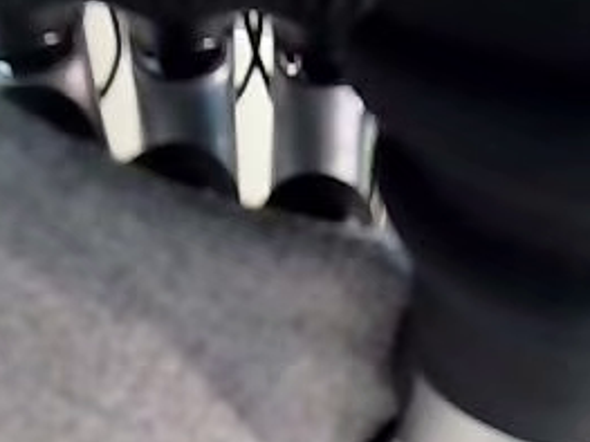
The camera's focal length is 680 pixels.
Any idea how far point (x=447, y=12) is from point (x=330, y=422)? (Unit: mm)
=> 48 mm.
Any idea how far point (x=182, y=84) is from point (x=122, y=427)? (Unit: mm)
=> 70 mm.
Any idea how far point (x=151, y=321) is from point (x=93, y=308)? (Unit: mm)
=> 6 mm.
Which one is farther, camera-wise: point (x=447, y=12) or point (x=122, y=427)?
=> Point (x=122, y=427).
